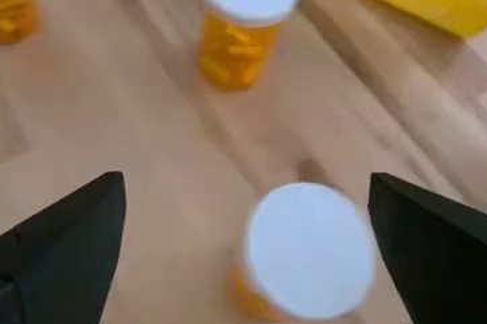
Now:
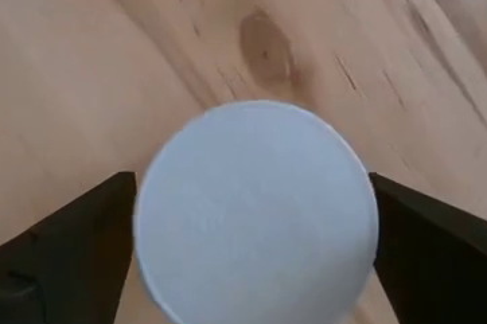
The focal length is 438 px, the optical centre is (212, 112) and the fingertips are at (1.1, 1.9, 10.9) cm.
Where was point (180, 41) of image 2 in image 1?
[259, 174]
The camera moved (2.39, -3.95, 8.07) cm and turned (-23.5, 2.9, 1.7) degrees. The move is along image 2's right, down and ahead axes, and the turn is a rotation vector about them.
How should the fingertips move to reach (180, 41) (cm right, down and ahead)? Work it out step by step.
Match in image 1: (259, 174)
Lens distortion: small
With the camera's turn undone = (259, 174) rotated by (23.5, -2.9, -1.7) degrees = (236, -10)
Disparity in x = 236 − 180 = 56 px
Pixels from centre = 236 − 212 = 24 px
Depth = (focal length × move right − pixels from centre × move ahead) ÷ disparity = (438 × 2.39 − 24 × 8.07) ÷ 56 = (1046.82 − 193.68) ÷ 56 = 853.14 ÷ 56 = 15.2 cm
Right of the camera = (x − centre x) × depth ÷ focal length = (180 − 212) × 15.2 ÷ 438 = -1.1 cm
Down from the camera = (y − centre y) × depth ÷ focal length = (41 − 112) × 15.2 ÷ 438 = -2.5 cm
From the fingertips = (right, down, depth) − fingertips = (-1.1, -2.5, 15.2) − (1.1, 1.9, 10.9) = (-2.2, -4.4, 4.3) cm
Between the fingers? no
